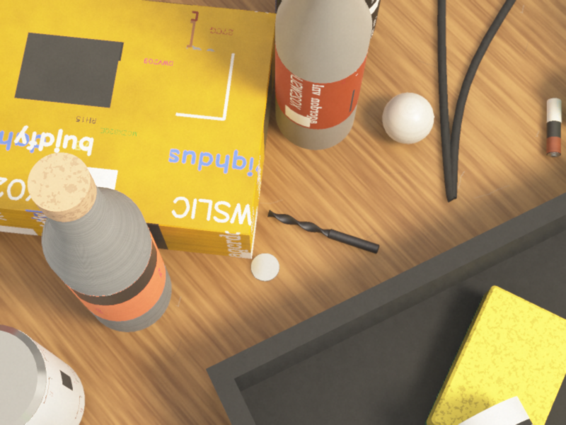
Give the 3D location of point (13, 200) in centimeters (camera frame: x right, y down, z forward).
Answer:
(-17.9, -0.8, 63.0)

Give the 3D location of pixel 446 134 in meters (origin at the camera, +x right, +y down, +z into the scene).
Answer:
(0.122, -0.058, 0.706)

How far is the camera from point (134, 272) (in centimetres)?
54.4

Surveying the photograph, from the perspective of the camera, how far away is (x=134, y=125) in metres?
0.647

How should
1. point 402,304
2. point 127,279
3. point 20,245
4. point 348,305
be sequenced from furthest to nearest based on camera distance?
1. point 20,245
2. point 402,304
3. point 348,305
4. point 127,279

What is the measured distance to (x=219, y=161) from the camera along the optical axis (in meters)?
0.640

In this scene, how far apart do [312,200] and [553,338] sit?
0.640 feet

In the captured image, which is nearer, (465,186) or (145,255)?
(145,255)

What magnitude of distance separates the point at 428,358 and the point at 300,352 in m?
0.101

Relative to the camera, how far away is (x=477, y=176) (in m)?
0.703

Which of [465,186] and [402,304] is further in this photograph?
[465,186]

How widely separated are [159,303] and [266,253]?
88 millimetres

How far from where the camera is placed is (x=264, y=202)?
696 millimetres

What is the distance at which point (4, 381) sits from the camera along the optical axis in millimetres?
534

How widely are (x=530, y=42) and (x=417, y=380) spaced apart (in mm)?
279

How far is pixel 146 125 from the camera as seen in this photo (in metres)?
0.647

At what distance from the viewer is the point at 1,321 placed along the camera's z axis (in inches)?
26.28
